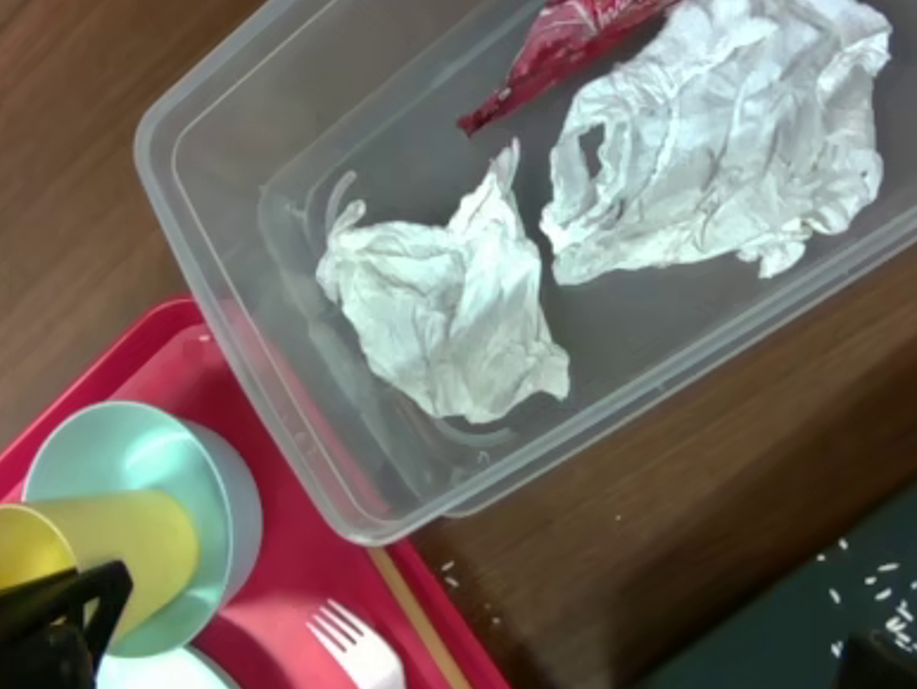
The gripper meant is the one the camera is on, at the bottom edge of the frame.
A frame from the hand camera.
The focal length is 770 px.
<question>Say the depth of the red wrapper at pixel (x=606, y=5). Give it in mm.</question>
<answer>315 mm</answer>
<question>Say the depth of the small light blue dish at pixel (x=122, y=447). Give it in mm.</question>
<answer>382 mm</answer>
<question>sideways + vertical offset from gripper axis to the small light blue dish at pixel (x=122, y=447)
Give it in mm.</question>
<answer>left 170 mm; down 117 mm</answer>
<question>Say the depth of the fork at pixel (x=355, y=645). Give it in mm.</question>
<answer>360 mm</answer>
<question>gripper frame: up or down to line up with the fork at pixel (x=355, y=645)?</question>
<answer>down</answer>
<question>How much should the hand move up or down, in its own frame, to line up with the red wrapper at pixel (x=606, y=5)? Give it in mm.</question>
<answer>up 81 mm</answer>
